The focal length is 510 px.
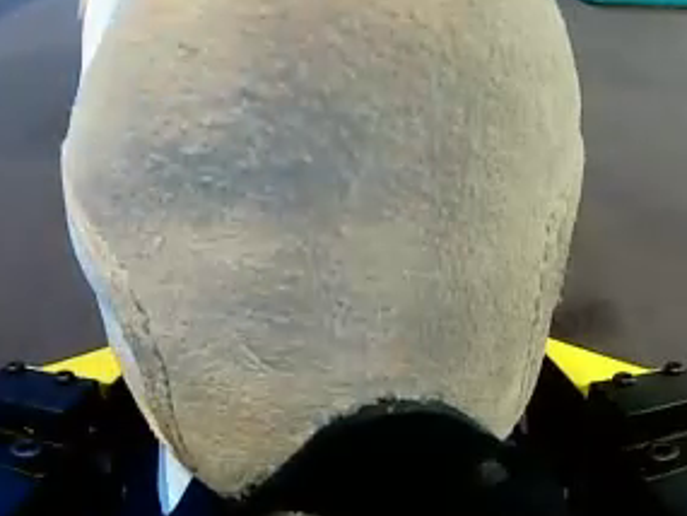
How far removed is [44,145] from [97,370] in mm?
181

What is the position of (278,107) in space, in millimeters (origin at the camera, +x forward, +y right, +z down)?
(50, -7, -15)

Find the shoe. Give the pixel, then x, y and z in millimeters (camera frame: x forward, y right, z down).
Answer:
(324, 169), at (53, -2, -9)

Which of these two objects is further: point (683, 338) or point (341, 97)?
point (683, 338)

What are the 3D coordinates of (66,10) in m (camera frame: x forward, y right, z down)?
(0.357, -0.247, -0.204)

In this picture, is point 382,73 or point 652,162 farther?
point 652,162

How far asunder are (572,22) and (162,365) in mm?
336

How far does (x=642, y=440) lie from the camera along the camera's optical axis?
0.221 feet

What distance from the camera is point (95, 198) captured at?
0.055 meters

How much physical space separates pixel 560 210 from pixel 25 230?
19.6 centimetres

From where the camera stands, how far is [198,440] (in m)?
0.067

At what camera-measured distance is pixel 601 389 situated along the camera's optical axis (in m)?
0.078

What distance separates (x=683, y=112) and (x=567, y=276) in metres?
0.144

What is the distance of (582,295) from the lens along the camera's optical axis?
15.0 centimetres

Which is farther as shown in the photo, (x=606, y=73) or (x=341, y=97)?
(x=606, y=73)

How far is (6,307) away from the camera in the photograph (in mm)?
152

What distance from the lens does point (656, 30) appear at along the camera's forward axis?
28.5 cm

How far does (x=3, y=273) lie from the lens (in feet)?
0.532
